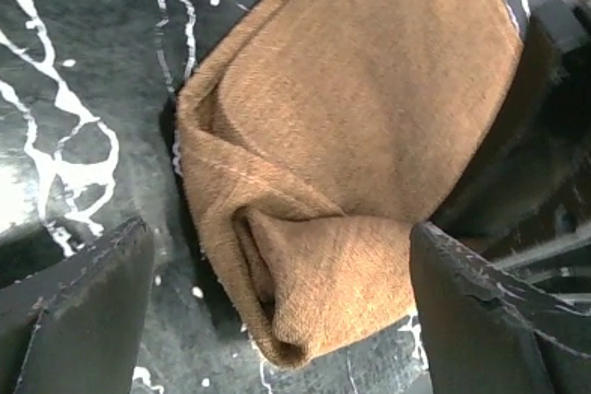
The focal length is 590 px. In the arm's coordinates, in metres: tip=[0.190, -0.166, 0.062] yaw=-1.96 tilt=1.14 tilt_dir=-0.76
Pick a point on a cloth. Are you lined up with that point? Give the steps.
Cloth: pixel (336, 116)
Going straight down, the gripper lands at: (180, 236)
Gap right in the image ≈ 0.068 m
Gap up in the image ≈ 0.050 m
Image right, in the arm's axes = (cos(yaw), sin(yaw)) = (cos(-1.96), sin(-1.96)) = (-0.379, -0.925)
Image up, in the arm's axes = (-sin(yaw), cos(yaw)) = (0.925, -0.379)
Move = gap right · image right + gap up · image up = 0.068 · (-0.379, -0.925) + 0.050 · (0.925, -0.379) = (0.020, -0.082) m
Goal = tip + move = (0.190, -0.166) + (0.020, -0.082) = (0.210, -0.248) m
Distance to move = √(0.020² + (-0.082)²) = 0.084 m
Lined up (within 0.02 m)? 0.084 ≥ 0.02, so no
